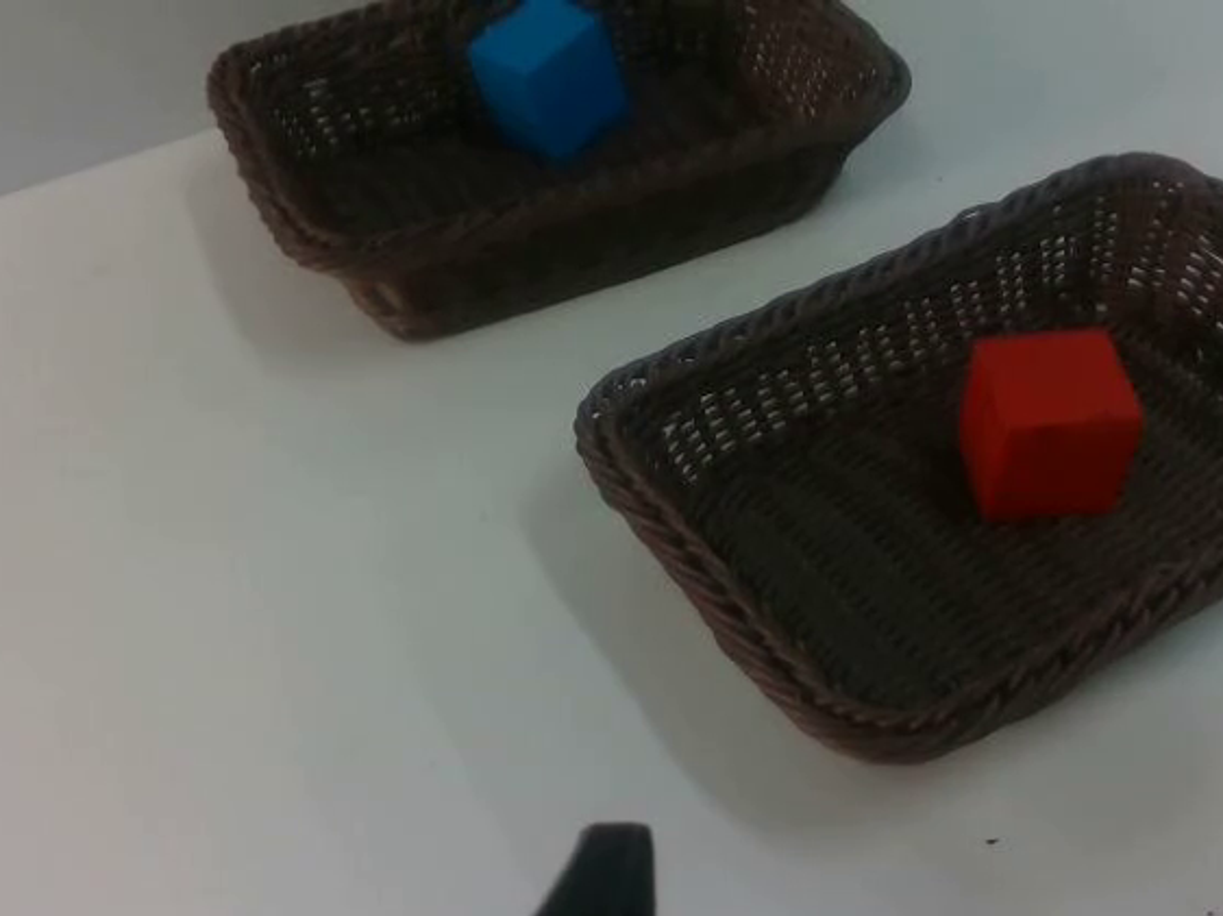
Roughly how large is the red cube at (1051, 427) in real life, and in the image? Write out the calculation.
True size ≈ 6.7 cm
Edges: (1044, 335), (1058, 515)
Size in the image = √((1058 − 1044)² + (515 − 335)²) = 181 px
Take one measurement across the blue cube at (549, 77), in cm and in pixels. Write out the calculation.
True size ≈ 6.7 cm
Edges: (488, 108), (611, 46)
Size in the image = √((611 − 488)² + (108 − 46)²) = 138 px
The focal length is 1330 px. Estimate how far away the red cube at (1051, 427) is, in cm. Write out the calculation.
Distance from the camera = focal length × true size ÷ size in the image = 1330 × 6.7 ÷ 181 = 49.2 cm
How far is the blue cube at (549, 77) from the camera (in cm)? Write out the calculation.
Distance from the camera = focal length × true size ÷ size in the image = 1330 × 6.7 ÷ 138 = 64.6 cm
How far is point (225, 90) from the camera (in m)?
0.61
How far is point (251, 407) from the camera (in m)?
0.58
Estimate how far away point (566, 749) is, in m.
0.46
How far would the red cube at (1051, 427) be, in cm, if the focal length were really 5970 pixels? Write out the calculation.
Distance from the camera = focal length × true size ÷ size in the image = 5970 × 6.7 ÷ 181 = 221.0 cm
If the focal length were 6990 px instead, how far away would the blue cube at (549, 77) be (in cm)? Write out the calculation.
Distance from the camera = focal length × true size ÷ size in the image = 6990 × 6.7 ÷ 138 = 339.4 cm
